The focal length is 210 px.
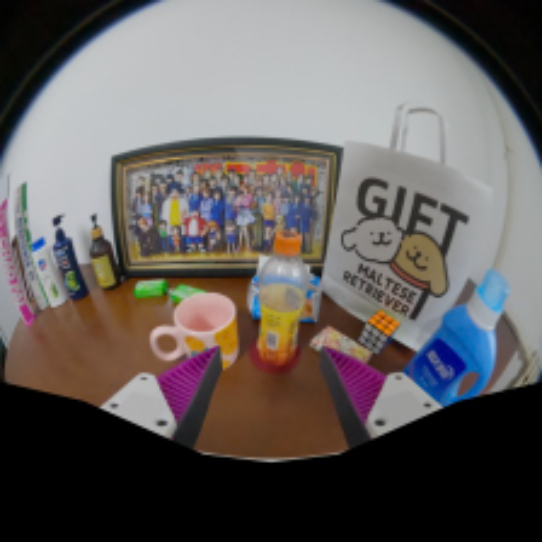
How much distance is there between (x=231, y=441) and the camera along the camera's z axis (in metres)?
0.206

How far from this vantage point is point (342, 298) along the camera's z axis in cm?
46.2

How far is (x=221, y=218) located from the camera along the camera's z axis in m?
0.499

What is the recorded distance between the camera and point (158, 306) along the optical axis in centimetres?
43.0

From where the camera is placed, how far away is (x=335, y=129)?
1.501ft

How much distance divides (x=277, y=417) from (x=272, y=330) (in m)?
0.131

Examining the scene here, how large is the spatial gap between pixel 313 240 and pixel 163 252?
40.4 cm

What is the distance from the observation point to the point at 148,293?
44.8 cm

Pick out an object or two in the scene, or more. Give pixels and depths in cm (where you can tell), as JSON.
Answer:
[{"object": "clear bottle", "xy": [284, 303]}, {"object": "framed group photograph", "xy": [223, 206], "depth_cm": 49.0}, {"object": "pink mug", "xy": [199, 325], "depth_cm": 34.2}, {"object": "blue spray bottle", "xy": [465, 339]}, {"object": "white gift bag", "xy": [402, 243], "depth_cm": 32.1}]

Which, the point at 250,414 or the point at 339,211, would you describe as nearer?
the point at 250,414

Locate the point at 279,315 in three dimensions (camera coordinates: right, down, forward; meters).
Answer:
(0.009, 0.058, 0.262)

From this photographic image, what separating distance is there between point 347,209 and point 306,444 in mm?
414

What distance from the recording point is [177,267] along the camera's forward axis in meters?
0.518

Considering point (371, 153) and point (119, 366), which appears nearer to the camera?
point (119, 366)

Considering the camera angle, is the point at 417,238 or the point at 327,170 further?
the point at 327,170

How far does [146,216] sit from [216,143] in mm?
256

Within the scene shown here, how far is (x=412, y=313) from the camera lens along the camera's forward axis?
330 mm

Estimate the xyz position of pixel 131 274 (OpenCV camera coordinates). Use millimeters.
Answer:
(-399, 14, 505)
